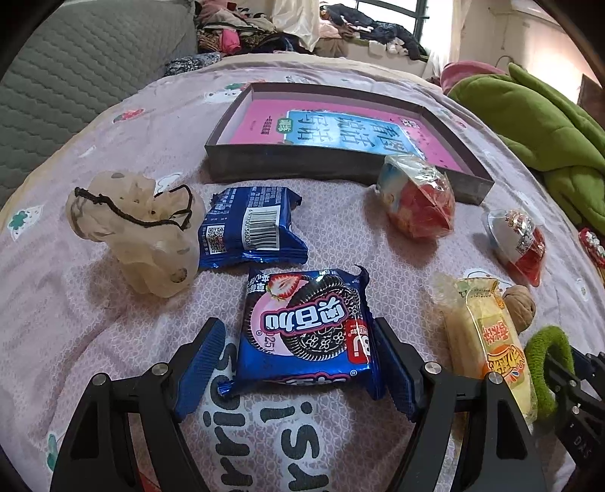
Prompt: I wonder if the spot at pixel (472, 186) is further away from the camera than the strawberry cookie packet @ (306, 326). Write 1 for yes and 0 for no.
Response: 1

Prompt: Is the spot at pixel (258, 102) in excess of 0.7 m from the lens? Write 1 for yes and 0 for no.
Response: 0

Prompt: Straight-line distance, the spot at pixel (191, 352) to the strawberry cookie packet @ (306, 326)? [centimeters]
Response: 4.8 cm

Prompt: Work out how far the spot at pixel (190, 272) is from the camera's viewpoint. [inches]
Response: 4.0 in

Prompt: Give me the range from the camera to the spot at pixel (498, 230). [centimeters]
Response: 14.3 cm

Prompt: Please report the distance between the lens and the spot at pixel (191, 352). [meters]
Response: 0.080 m

